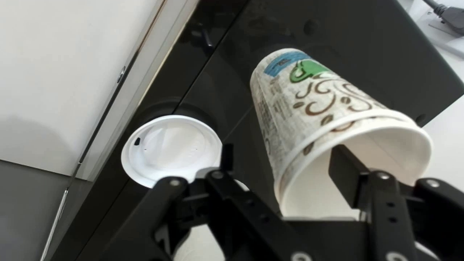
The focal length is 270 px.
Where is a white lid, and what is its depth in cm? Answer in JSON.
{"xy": [174, 148], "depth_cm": 26.2}
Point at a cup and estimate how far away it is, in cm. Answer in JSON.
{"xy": [311, 97], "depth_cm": 15.4}
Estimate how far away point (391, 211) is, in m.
0.091
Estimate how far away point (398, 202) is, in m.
0.095
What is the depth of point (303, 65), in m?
0.190
